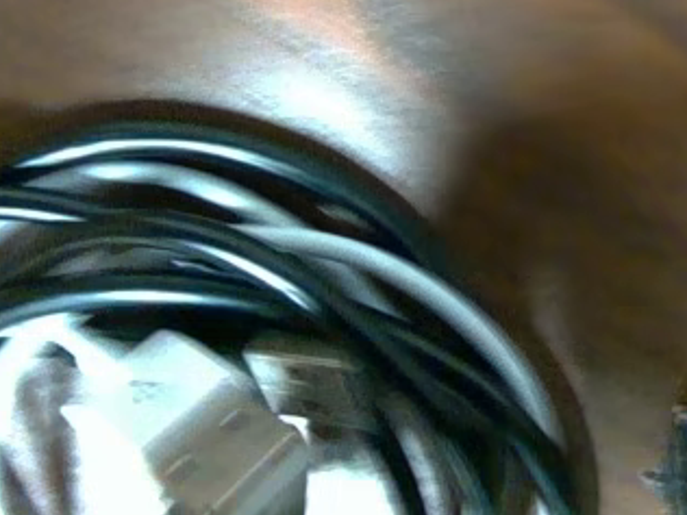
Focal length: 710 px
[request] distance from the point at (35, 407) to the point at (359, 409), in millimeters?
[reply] I'd say 44 mm.
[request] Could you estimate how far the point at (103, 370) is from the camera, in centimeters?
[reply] Somewhere near 8.9 cm.
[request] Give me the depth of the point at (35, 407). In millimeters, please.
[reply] 104 mm, roughly.
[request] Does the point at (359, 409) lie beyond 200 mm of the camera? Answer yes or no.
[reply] No.
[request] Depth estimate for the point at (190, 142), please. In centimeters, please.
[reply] Somewhere near 8.8 cm.
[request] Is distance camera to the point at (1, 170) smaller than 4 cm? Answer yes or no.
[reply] No.
